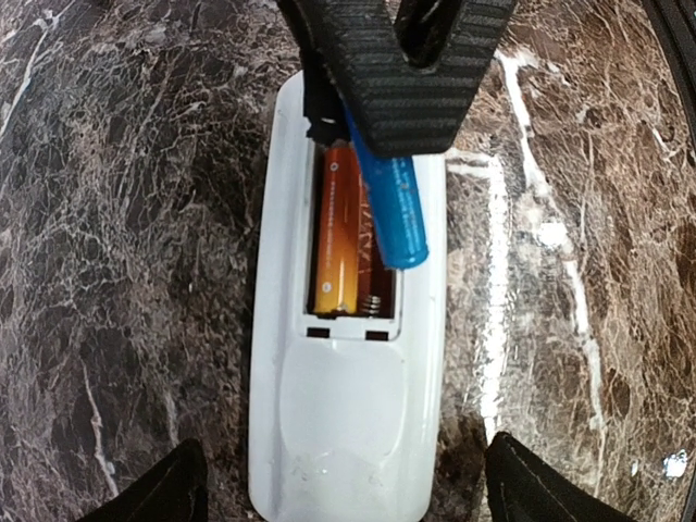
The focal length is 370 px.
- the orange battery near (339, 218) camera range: 9.1cm.
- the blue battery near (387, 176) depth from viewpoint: 6.4cm.
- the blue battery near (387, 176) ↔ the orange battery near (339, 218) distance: 2.8cm.
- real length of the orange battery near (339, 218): 4.2cm.
